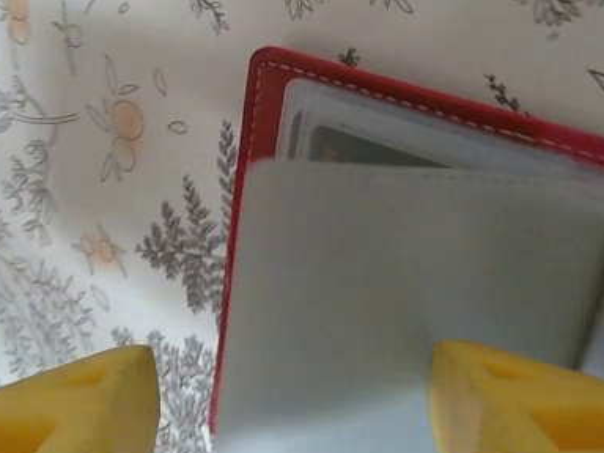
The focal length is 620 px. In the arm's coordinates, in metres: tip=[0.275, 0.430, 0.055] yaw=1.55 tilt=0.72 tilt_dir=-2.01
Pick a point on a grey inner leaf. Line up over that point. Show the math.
Grey inner leaf: at (408, 280)
Going straight down, the gripper lands at: (329, 345)
Error right in the image: about 0.011 m
Error up in the image: about 0.012 m
Image right, in the arm's axes = (cos(yaw), sin(yaw)) = (cos(1.55), sin(1.55)) = (0.021, 1.000)
Image up, in the arm's axes = (-sin(yaw), cos(yaw)) = (-1.000, 0.021)
Move = error right * image right + error up * image up = 0.011 * (0.021, 1.000) + 0.012 * (-1.000, 0.021) = (-0.012, 0.011) m
New position = tip + move = (0.275, 0.430) + (-0.012, 0.011) = (0.263, 0.441) m
Distance to move = sqrt((-0.012)^2 + 0.011^2) = 0.016 m
Lined up before the move (within 0.02 m)? 0.016 < 0.02, so yes
